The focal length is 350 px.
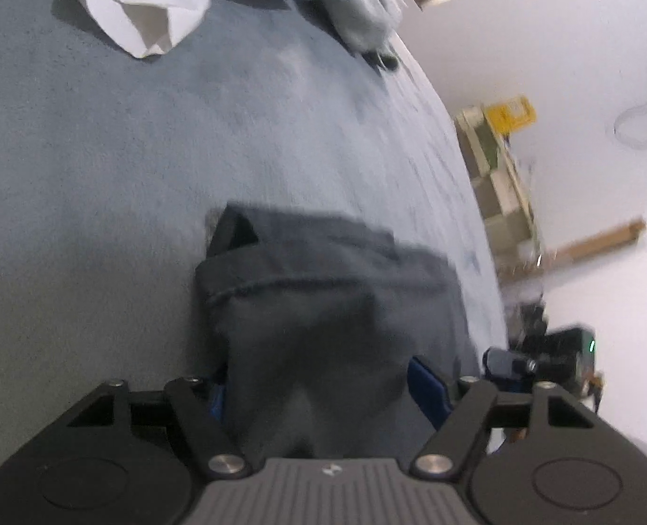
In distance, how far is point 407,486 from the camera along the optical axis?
0.170 ft

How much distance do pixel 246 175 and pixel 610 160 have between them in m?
2.638

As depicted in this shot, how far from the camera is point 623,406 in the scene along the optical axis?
3.910 feet

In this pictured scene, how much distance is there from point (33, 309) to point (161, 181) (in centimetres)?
7.0

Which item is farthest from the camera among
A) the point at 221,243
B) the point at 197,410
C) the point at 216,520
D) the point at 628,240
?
the point at 628,240

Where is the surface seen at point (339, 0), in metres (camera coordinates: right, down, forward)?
(0.015, -0.298, 0.318)

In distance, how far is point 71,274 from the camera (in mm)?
87

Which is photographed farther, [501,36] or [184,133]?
[501,36]

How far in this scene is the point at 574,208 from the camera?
1811mm

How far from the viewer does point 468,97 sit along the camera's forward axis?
1.976 metres

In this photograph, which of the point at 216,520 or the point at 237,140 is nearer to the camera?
the point at 216,520

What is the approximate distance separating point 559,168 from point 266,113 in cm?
250.5

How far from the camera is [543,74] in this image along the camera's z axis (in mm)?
1706

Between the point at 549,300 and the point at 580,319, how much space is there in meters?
0.223

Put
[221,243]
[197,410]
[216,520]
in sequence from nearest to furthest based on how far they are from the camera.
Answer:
[216,520]
[197,410]
[221,243]

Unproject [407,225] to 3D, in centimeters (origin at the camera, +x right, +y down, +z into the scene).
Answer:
(7.8, -3.4, 32.1)

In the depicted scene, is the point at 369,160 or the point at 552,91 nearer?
the point at 369,160

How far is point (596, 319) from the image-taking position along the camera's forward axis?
1.491 meters

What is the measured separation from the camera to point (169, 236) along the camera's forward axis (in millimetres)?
122

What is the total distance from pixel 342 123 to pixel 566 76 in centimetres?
236.9

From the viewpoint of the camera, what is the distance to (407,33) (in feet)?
5.583

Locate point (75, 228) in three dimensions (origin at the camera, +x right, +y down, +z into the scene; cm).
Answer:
(-7.9, -1.2, 9.1)

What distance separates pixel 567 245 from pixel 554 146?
0.870 meters
